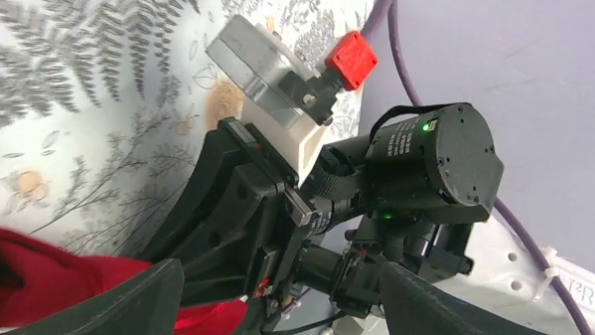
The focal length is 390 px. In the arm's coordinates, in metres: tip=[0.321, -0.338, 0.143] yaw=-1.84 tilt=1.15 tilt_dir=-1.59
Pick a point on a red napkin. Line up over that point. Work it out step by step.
Red napkin: at (27, 279)
Going straight down, the gripper lands at: (59, 194)
Gap right in the image ≈ -0.040 m
Gap up in the image ≈ -0.013 m
Image right, in the arm's axes = (cos(yaw), sin(yaw)) = (cos(-1.84), sin(-1.84)) = (-0.266, -0.964)
Image up, in the arm's axes = (-sin(yaw), cos(yaw)) = (0.964, -0.266)
Move = gap right × image right + gap up × image up = -0.040 × (-0.266, -0.964) + (-0.013) × (0.964, -0.266) = (-0.002, 0.042) m
Target = tip + move = (0.321, -0.338) + (-0.002, 0.042) = (0.319, -0.296) m
Distance to move = √((-0.002)² + 0.042²) = 0.042 m
Lined up to begin with (within 0.02 m)? 0.042 ≥ 0.02, so no
